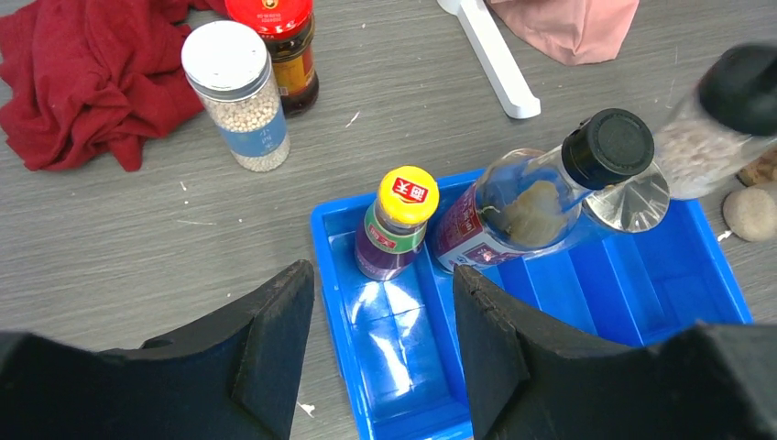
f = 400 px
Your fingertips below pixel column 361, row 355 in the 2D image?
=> No
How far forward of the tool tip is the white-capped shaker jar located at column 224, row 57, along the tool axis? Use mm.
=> 177 mm
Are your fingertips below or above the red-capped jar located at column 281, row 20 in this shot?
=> Below
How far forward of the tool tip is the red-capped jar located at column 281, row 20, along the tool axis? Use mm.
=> 226 mm
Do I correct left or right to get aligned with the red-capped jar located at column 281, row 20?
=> Left
